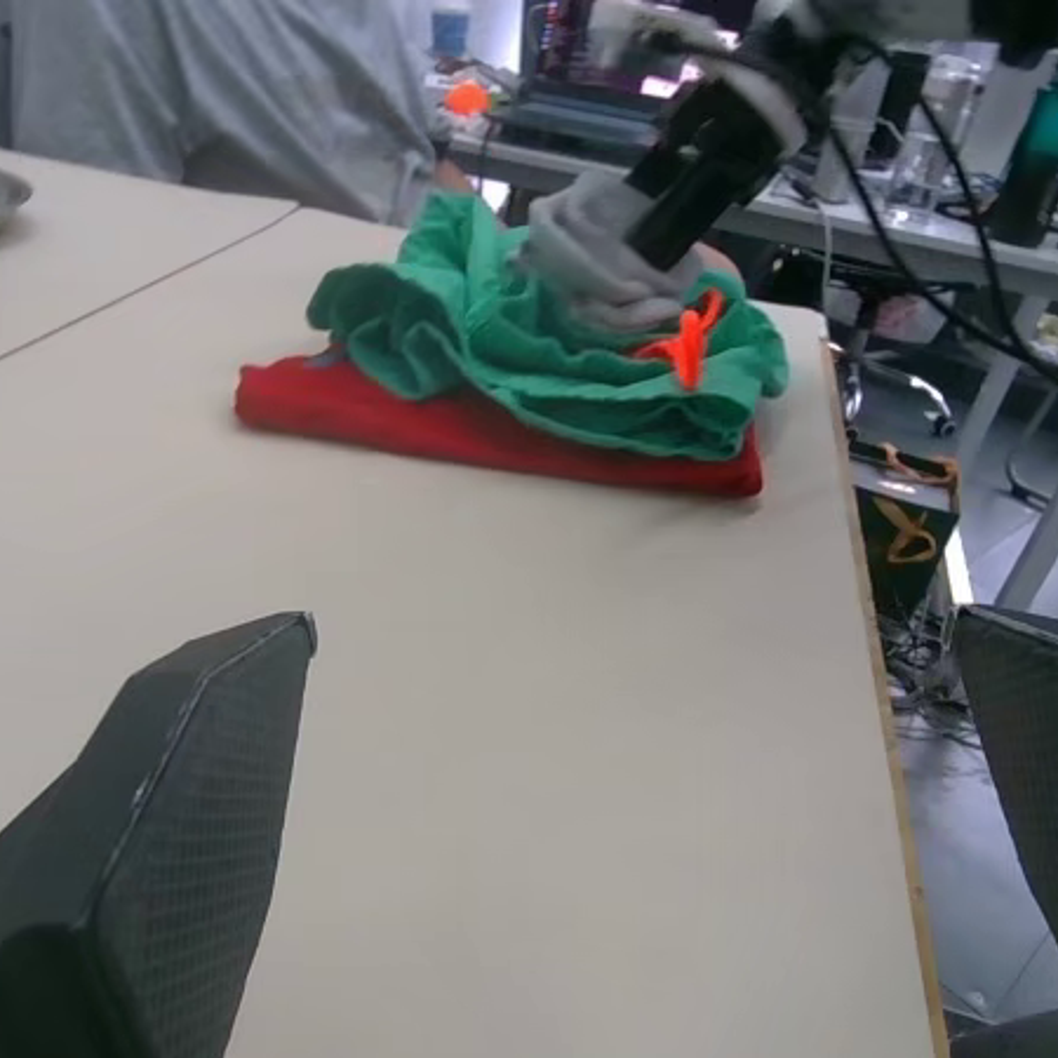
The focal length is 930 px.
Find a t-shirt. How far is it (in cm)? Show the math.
Position in the image: (290, 99)
Opposite edges: (12, 111), (429, 111)
Apparent span = 429 - 12 = 417 px
Actual span ~ 39.8 cm
Depth = focal length * actual span / apparent span = 930 * 39.8 / 417 = 88.8 cm
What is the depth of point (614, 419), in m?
0.404
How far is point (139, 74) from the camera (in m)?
0.835
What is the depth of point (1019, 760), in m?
0.087
